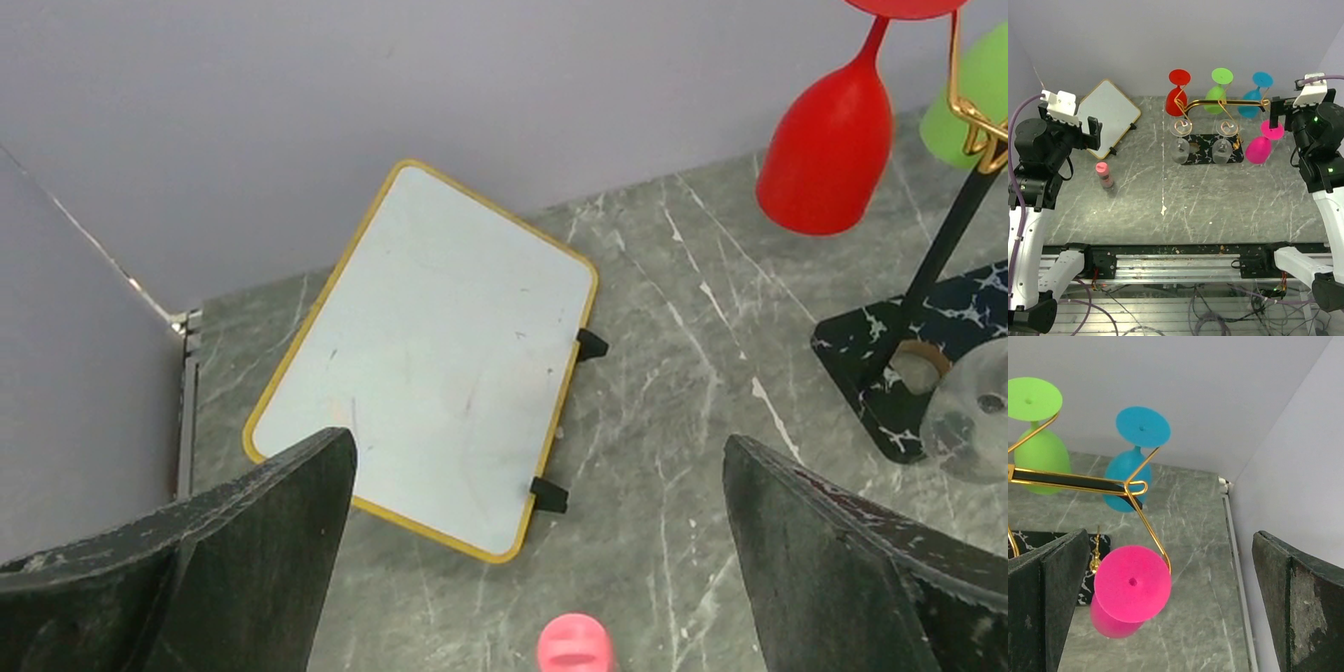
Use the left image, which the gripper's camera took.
The white gold-edged board near 428,361 — depth? No need to be exact. Write numbers in words.
Answer: Fifty-two centimetres.
What lateral offset do the fingertips have to make up to be aligned with the white gold-edged board near 428,361? No need to be exact. Write numbers in words.
Answer: Left: nine centimetres.
So how far away from us is the pink cap near 577,659 in this picture? No need to be exact. Write numbers in words.
Answer: Thirty-five centimetres.
Which way should I jog the tool to line it up with the pink cap near 577,659, left or right?
Answer: Right.
